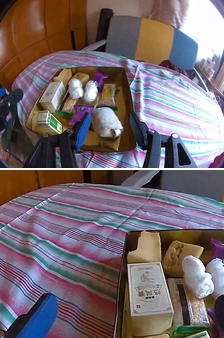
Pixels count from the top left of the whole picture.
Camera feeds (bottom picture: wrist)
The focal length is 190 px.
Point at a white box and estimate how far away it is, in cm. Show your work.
Location: (149, 294)
Edge pixels: (129, 300), (170, 297)
Span in the image = √((170 − 129)² + (300 − 297)²) = 41 px
Physical span ≈ 5.0 cm
Depth = focal length × physical span ÷ span in the image = 190 × 5.0 ÷ 41 = 23.2 cm
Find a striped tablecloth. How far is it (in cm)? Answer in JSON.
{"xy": [50, 238], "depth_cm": 42.2}
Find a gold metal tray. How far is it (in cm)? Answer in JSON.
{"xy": [120, 300], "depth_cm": 23.3}
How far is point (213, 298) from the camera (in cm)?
27.7
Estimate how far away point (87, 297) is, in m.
0.290
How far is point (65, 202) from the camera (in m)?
0.585
